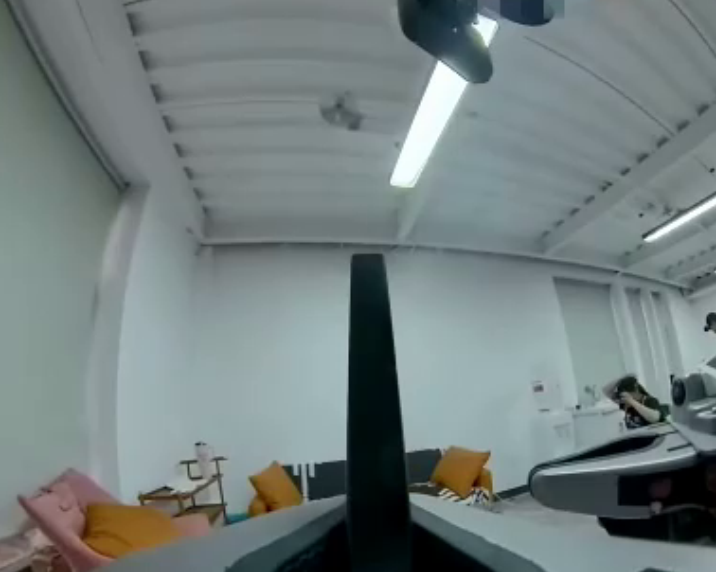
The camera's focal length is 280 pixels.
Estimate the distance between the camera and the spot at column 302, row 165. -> roughly 7.4 feet
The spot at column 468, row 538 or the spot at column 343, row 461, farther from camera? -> the spot at column 343, row 461
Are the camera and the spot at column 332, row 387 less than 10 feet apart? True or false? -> true
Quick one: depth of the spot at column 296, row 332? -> roughly 8.2 feet
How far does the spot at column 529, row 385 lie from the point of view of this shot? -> roughly 8.4 feet
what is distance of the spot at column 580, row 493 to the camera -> roughly 0.3 feet
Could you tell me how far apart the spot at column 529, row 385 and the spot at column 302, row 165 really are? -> roughly 9.8 feet
